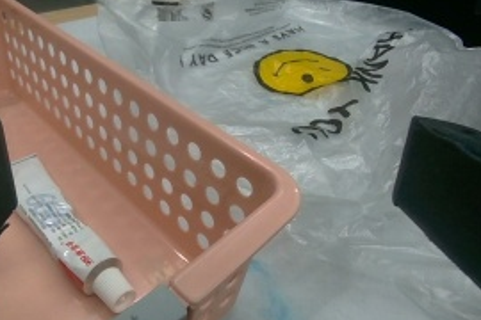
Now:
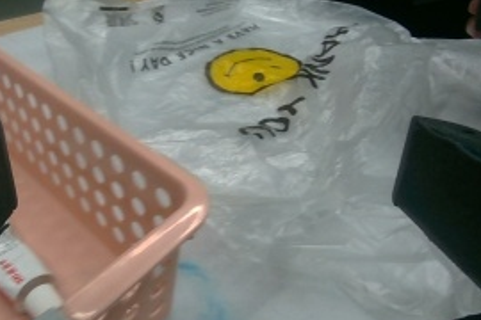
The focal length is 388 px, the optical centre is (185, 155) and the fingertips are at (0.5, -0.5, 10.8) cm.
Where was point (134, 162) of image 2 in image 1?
[215, 151]
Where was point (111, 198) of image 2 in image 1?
[181, 186]
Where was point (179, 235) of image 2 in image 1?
[276, 224]
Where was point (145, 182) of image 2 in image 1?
[225, 171]
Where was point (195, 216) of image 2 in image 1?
[288, 206]
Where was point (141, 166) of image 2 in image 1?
[223, 154]
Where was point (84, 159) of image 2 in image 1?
[155, 146]
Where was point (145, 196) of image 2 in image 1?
[223, 185]
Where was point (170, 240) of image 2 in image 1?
[267, 228]
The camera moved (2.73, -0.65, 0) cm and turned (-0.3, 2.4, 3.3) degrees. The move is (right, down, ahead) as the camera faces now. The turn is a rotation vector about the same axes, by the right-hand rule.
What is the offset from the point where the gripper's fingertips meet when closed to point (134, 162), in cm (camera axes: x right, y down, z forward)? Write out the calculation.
In image 1: (215, 151)
Lens distortion: small
Corrected for the turn = (215, 151) rotated by (0.3, -2.4, -3.3) degrees = (198, 148)
Disparity in x = 198 - 134 = 64 px
Pixels from centre = 198 - 185 = 13 px
Depth = (focal length · move right - pixels from centre · move ahead) / disparity = (388 · 2.73 - 13 · 0) / 64 = (1059.24 - 0) / 64 = 1059.24 / 64 = 16.6 cm
Right of the camera = (x - centre x) · depth / focal length = (134 - 185) · 16.6 / 388 = -2.2 cm
Down from the camera = (y - centre y) · depth / focal length = (162 - 155) · 16.6 / 388 = 0.3 cm
From the fingertips = (right, down, depth) - fingertips = (-2.2, 0.3, 16.6) - (0.5, -0.5, 10.8) = (-2.7, 0.8, 5.8) cm
If I closed now, would that point be between the fingertips? no
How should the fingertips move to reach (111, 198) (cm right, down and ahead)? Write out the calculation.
In image 1: (181, 186)
Lens distortion: small
Corrected for the turn = (181, 186) rotated by (0.3, -2.4, -3.3) degrees = (166, 185)
Disparity in x = 166 - 111 = 55 px
Pixels from centre = 166 - 185 = -19 px
Depth = (focal length · move right - pixels from centre · move ahead) / disparity = (388 · 2.73 - (-19) · 0) / 55 = (1059.24 - 0) / 55 = 1059.24 / 55 = 19.3 cm
Right of the camera = (x - centre x) · depth / focal length = (111 - 185) · 19.3 / 388 = -3.7 cm
Down from the camera = (y - centre y) · depth / focal length = (198 - 155) · 19.3 / 388 = 2.1 cm
From the fingertips = (right, down, depth) - fingertips = (-3.7, 2.1, 19.3) - (0.5, -0.5, 10.8) = (-4.2, 2.6, 8.5) cm
If I closed now, would that point be between the fingertips? no
